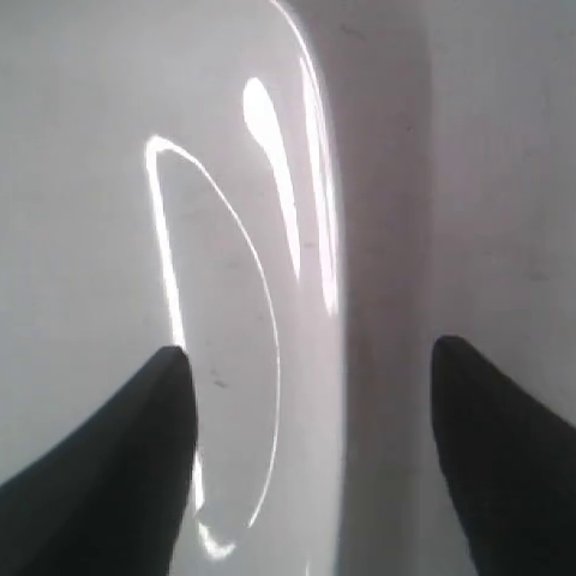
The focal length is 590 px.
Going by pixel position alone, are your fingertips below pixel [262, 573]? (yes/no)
No
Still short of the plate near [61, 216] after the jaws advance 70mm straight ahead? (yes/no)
Yes
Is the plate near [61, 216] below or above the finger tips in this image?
Above
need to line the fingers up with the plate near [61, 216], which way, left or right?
Left
